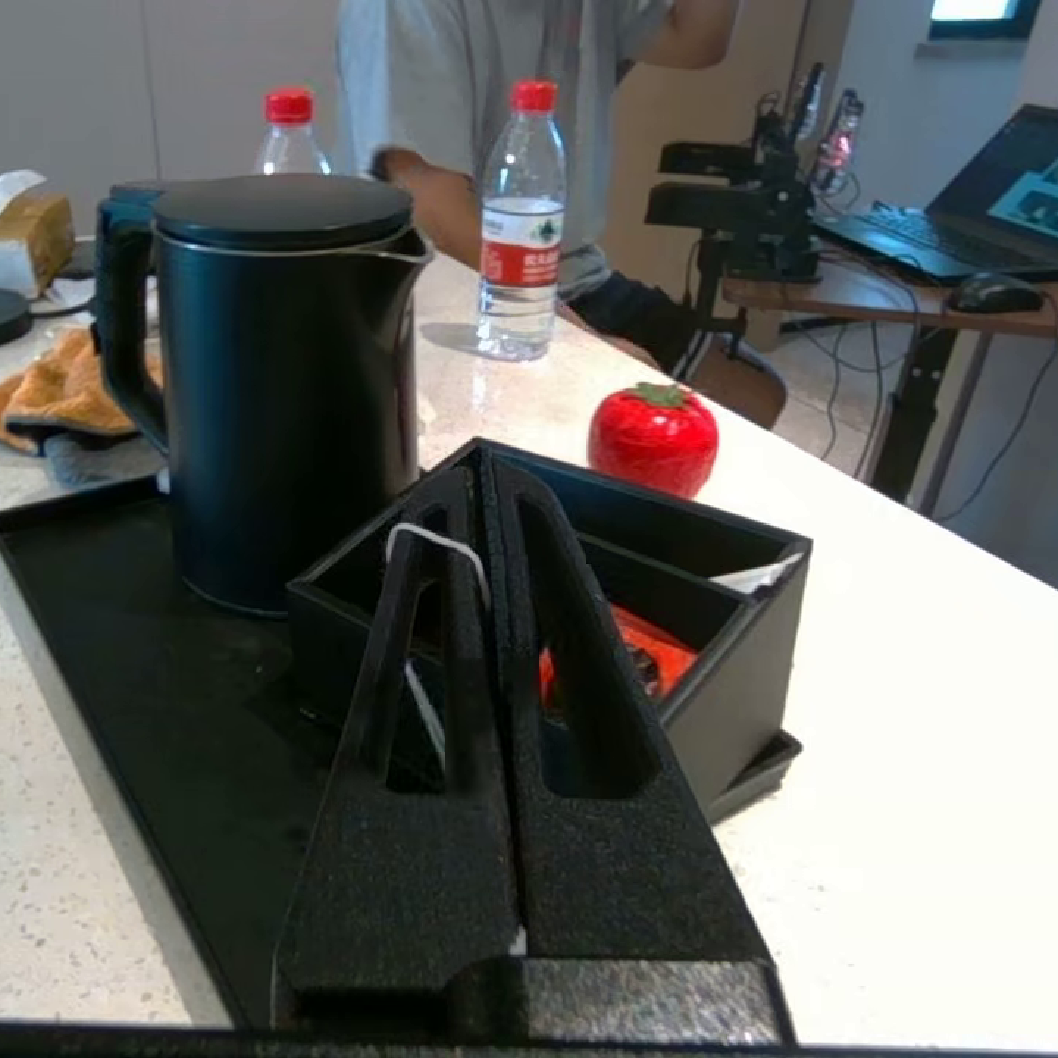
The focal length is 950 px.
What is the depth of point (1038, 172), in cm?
125.6
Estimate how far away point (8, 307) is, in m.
0.83
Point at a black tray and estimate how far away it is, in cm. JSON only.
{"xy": [172, 666], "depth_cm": 43.8}
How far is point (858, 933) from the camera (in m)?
0.32
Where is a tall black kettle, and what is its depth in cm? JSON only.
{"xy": [290, 254], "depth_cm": 38.3}
